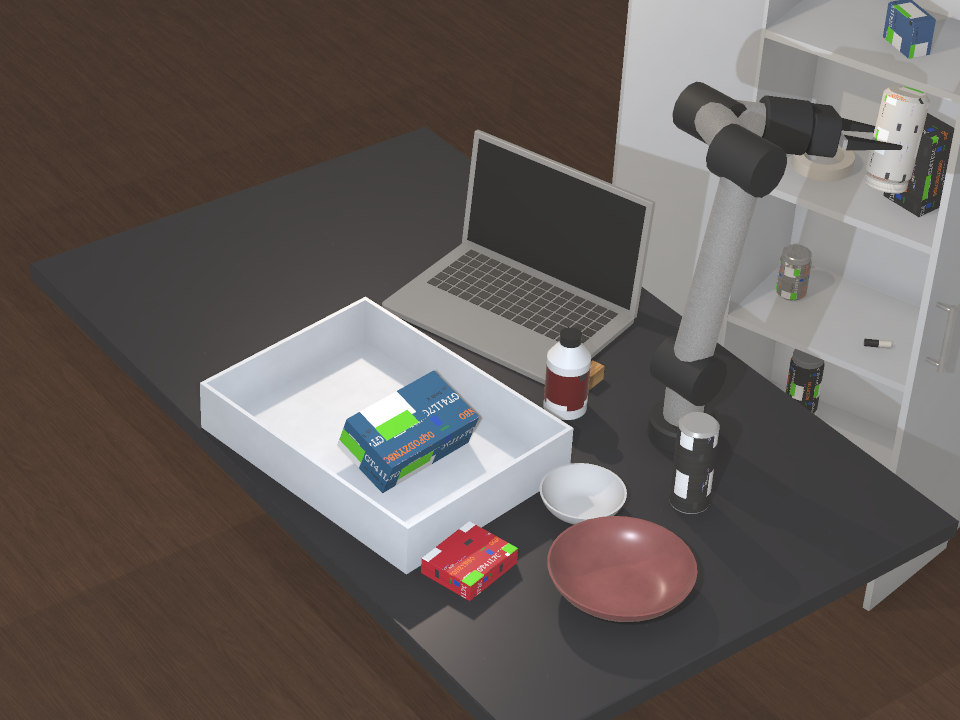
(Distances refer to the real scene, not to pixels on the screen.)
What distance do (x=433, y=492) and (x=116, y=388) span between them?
176.7 cm

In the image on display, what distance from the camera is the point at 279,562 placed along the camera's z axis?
168.02 inches

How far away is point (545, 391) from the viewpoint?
3173mm

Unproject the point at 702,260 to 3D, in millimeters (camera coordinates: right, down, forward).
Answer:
(288, -129, 3000)

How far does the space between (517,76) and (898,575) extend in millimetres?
1970

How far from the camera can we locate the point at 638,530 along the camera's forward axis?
9.671 feet

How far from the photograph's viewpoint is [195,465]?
448.1cm

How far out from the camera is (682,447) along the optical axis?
296.6 centimetres

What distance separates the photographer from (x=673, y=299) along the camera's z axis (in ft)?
14.26

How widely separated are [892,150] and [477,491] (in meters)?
0.75

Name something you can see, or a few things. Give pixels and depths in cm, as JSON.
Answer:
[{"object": "can", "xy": [694, 462], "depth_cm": 296.9}, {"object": "bowl", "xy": [582, 492], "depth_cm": 304.4}]

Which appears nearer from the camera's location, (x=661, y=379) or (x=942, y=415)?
(x=661, y=379)

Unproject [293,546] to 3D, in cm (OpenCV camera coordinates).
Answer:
(-34.6, 34.6, 430.5)

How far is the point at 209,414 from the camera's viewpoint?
10.163 ft

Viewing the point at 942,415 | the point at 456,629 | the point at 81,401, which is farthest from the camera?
the point at 81,401

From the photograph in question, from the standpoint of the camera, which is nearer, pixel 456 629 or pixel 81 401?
pixel 456 629

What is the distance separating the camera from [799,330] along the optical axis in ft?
14.36

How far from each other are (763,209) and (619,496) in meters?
1.47
